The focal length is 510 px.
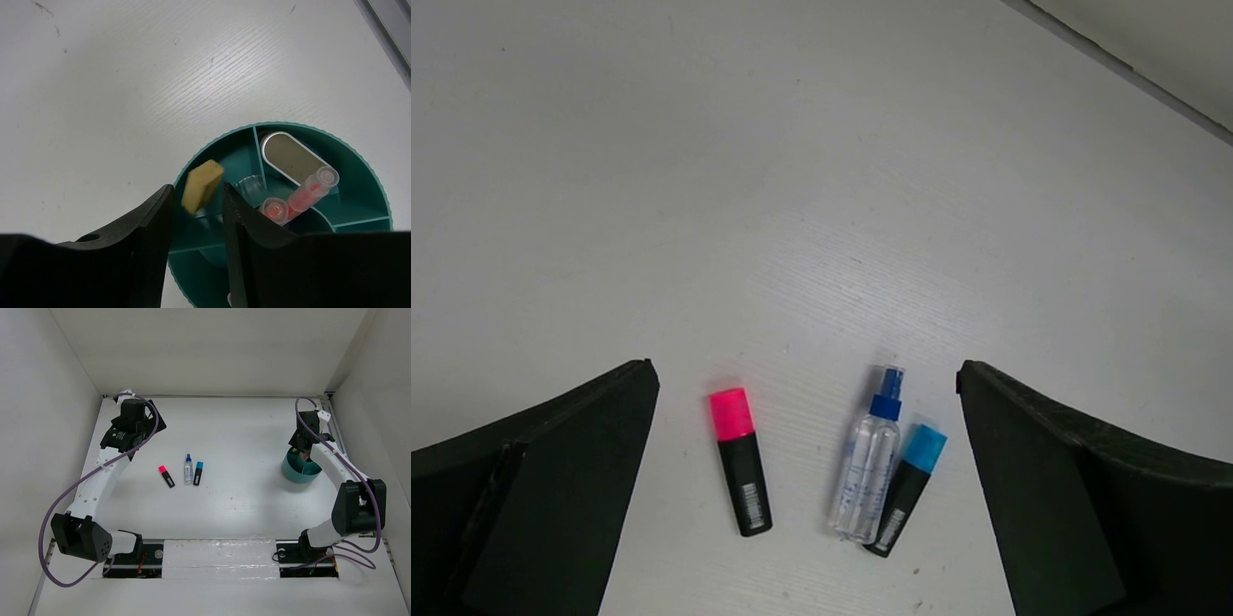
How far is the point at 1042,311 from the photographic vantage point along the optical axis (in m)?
0.449

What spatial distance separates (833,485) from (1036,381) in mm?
201

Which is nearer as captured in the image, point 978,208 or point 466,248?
point 466,248

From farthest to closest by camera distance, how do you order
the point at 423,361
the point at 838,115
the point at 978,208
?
the point at 978,208 > the point at 838,115 > the point at 423,361

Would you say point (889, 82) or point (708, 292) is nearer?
point (708, 292)

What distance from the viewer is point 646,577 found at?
349mm

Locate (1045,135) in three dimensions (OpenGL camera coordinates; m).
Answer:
(0.203, 0.157, -0.460)

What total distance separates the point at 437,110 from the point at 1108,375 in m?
0.565

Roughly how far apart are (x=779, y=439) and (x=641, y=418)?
251mm

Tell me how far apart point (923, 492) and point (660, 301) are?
25.5cm

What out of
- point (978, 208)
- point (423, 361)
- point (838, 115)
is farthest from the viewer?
point (978, 208)

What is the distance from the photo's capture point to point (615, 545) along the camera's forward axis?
0.123 meters

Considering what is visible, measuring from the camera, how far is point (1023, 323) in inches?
17.42

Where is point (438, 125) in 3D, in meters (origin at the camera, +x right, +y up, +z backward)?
(-0.247, 0.118, -0.329)

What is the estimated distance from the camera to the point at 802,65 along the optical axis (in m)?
0.400

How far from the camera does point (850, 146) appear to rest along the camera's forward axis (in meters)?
0.407

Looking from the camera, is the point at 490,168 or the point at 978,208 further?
the point at 978,208

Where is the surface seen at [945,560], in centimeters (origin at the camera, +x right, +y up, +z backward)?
(10.2, -20.8, -41.1)

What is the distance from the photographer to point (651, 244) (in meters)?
0.362

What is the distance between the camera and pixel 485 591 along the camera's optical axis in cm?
7.7

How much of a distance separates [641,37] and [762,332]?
0.230 metres

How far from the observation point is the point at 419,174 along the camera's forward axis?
0.325 meters

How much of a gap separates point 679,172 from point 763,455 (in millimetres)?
216
